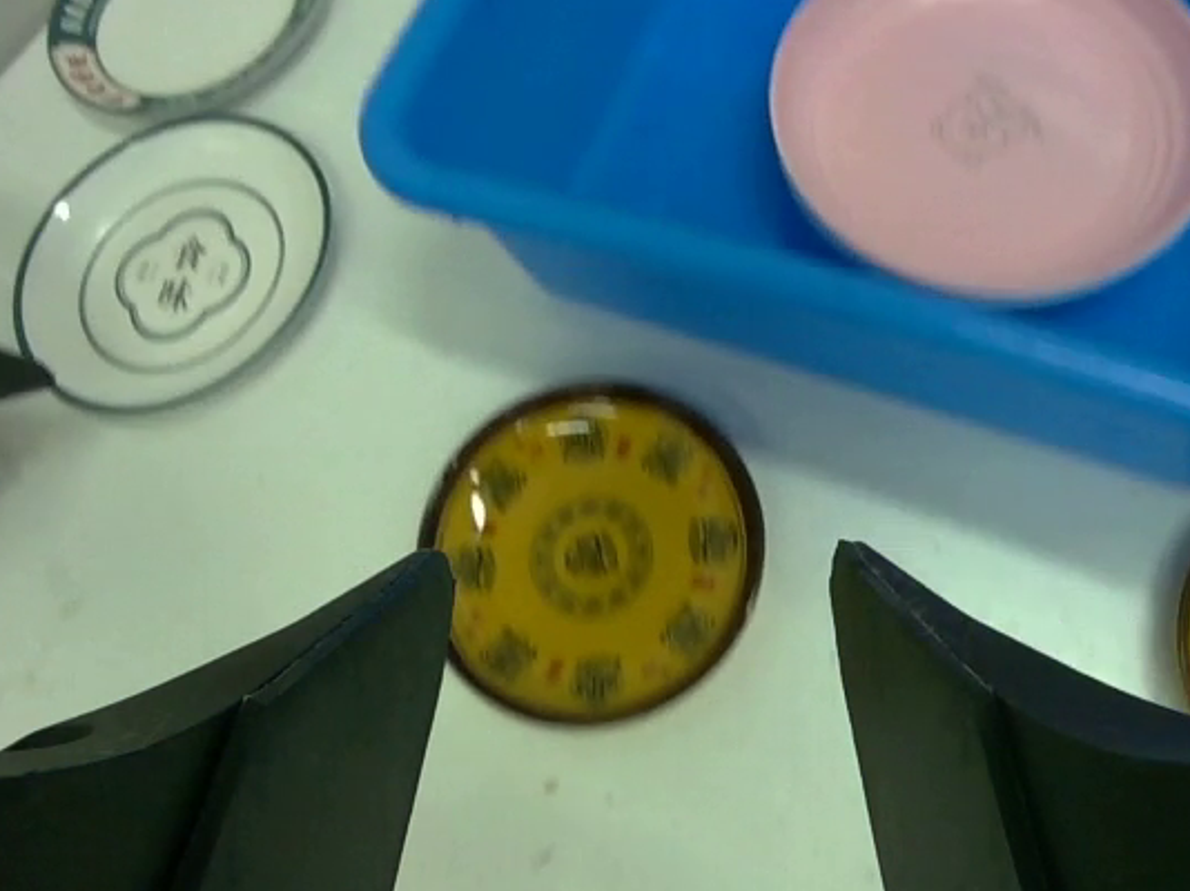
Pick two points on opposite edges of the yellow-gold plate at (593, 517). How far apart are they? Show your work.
Real size ~ 14.6 cm
Opposite edges: (553, 393), (641, 711)
Size in pixels = sqrt((641 - 553)**2 + (711 - 393)**2) = 330 px
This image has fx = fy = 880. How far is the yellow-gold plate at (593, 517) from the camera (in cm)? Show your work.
Distance = focal length * real size / size in pixels = 880 * 14.6 / 330 = 38.9 cm
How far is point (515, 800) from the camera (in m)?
0.359
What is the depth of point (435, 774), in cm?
36.7
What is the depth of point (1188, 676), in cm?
33.3
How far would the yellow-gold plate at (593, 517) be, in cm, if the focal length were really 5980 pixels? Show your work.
Distance = focal length * real size / size in pixels = 5980 * 14.6 / 330 = 264.6 cm
